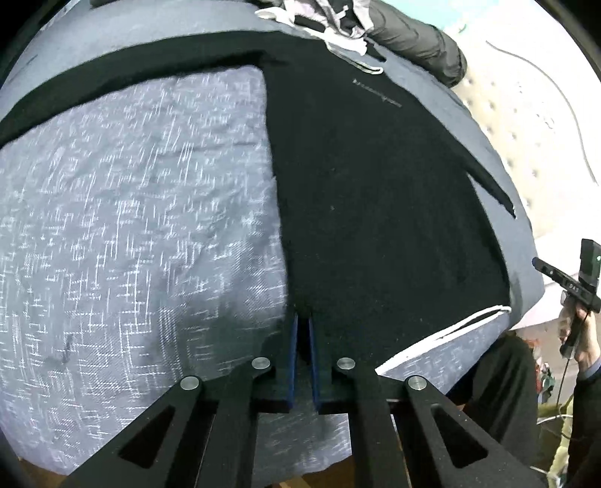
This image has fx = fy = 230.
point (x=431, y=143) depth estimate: 37.4 cm
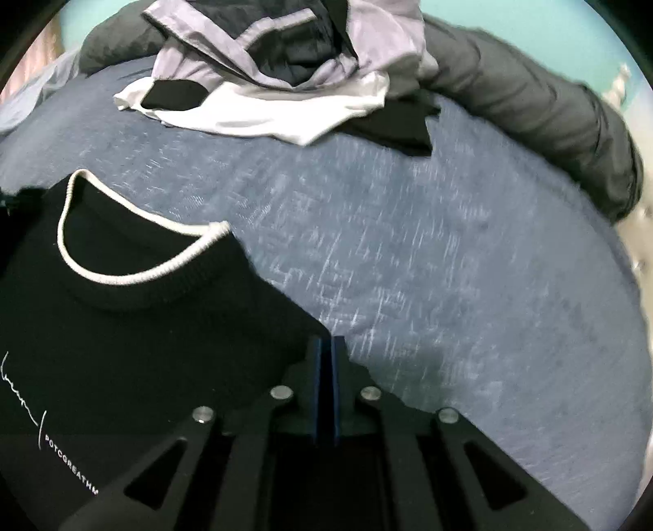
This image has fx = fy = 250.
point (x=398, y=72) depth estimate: 24.0 cm
